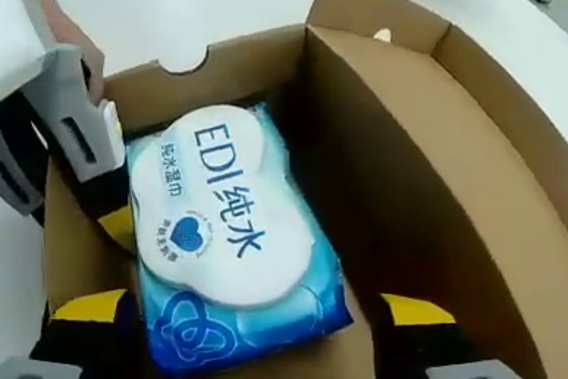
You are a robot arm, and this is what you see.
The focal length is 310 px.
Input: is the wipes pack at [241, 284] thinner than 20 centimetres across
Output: Yes.
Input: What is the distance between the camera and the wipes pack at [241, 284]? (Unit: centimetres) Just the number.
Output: 11.2
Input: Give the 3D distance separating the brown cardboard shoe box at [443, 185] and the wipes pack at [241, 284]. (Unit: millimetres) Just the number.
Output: 87
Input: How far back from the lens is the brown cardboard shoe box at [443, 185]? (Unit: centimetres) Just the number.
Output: 10.2
